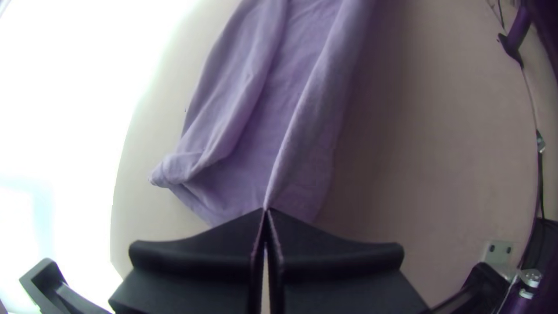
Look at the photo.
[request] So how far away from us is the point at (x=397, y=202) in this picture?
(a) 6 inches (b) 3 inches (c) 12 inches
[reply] a
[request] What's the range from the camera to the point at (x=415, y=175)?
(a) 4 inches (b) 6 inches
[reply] b
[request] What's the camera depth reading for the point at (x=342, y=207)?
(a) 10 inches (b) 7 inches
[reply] b
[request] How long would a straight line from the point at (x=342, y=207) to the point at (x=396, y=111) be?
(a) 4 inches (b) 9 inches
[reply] a
